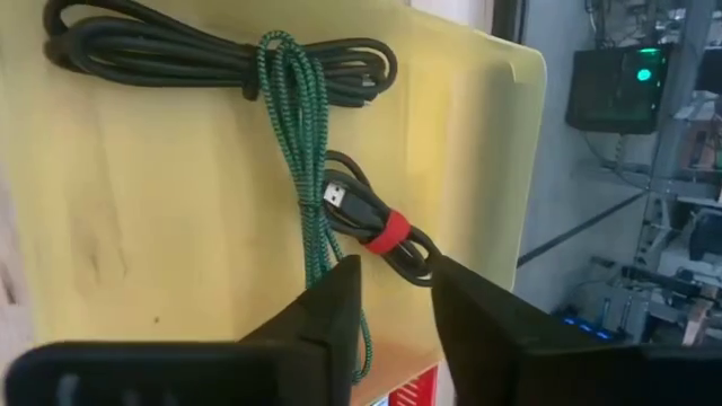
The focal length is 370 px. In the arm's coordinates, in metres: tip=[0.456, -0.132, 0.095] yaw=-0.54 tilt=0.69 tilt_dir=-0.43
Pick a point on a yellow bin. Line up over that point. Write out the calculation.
Yellow bin: at (134, 193)
Where the gripper would land: (310, 223)
Offset right in the image ≈ -0.052 m
Offset up in the image ≈ 0.009 m
Image right, in the arm's axes = (cos(yaw), sin(yaw)) = (cos(-0.54), sin(-0.54)) = (0.858, -0.514)
Image up, in the arm's axes = (-sin(yaw), cos(yaw)) = (0.514, 0.858)
Move = offset right · image right + offset up · image up = -0.052 · (0.858, -0.514) + 0.009 · (0.514, 0.858) = (-0.040, 0.034) m
Target = tip + move = (0.456, -0.132) + (-0.040, 0.034) = (0.416, -0.098) m
Distance to move = √((-0.040)² + 0.034²) = 0.052 m
Already lined up (within 0.02 m)? 0.052 ≥ 0.02, so no
